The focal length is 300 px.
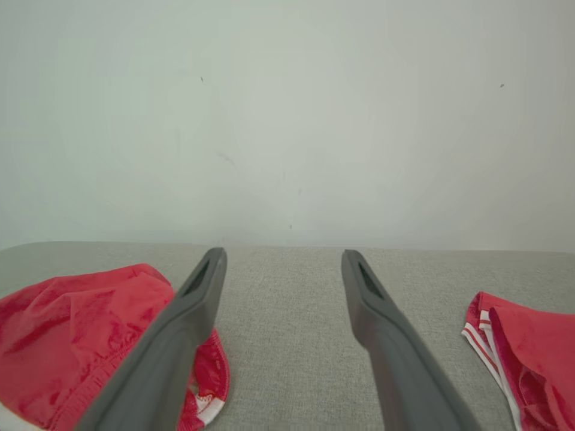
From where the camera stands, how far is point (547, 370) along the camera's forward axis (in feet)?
0.666

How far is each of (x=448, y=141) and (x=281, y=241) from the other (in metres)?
0.425

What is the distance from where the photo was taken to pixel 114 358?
0.210m

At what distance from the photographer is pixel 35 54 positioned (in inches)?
23.98

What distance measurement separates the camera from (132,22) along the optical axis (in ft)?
1.817

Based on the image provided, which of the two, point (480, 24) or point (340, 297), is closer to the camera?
point (340, 297)

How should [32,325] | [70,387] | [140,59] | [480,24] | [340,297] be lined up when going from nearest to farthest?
1. [70,387]
2. [32,325]
3. [340,297]
4. [480,24]
5. [140,59]

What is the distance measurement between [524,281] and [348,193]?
36.3cm

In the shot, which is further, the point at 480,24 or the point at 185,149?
the point at 185,149

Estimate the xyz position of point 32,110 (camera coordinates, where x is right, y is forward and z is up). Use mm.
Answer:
(-606, 672, 250)

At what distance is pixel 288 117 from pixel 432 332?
0.462m

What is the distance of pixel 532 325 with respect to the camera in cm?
23.1

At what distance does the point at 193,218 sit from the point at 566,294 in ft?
2.299

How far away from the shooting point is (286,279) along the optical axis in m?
0.367

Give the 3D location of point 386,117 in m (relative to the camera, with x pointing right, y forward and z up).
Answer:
(0.190, 0.567, 0.189)

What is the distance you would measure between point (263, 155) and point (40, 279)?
437 millimetres

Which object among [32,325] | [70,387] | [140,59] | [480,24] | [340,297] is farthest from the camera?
[140,59]

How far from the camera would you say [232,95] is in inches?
23.18

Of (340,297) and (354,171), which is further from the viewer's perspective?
(354,171)

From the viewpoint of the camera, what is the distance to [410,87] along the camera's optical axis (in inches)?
21.11

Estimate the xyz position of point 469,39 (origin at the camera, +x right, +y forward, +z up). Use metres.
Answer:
(0.311, 0.489, 0.300)

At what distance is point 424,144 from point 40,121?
87.3 centimetres

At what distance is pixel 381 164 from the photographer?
24.03 inches
